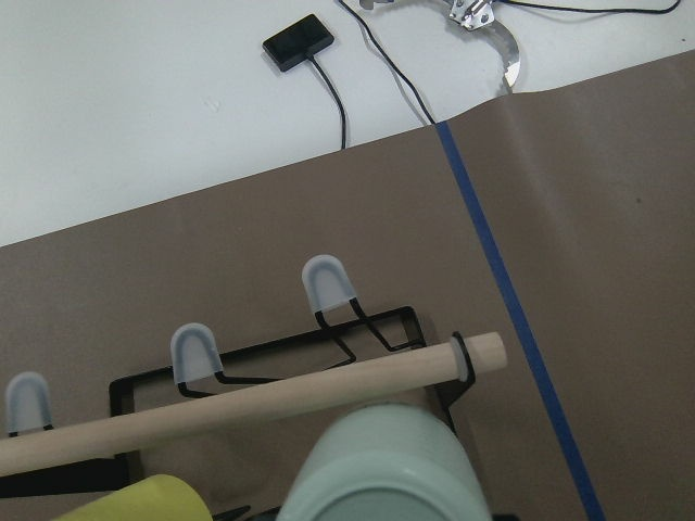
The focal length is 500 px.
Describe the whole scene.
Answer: A black wire rack with pale rounded caps on its prongs sits on a brown covering, with a light rod lying across it. A pale green rounded object and part of a yellow one are at the bottom edge, and a blue strip runs down the brown covering to the right. Beyond the covering is a white surface with black cables, a small black box and a curved metal piece.
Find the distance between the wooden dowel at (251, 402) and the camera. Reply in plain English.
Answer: The wooden dowel at (251, 402) lies at roughly 18.7 centimeters from the camera.
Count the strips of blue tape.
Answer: One
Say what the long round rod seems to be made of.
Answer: Pale wood
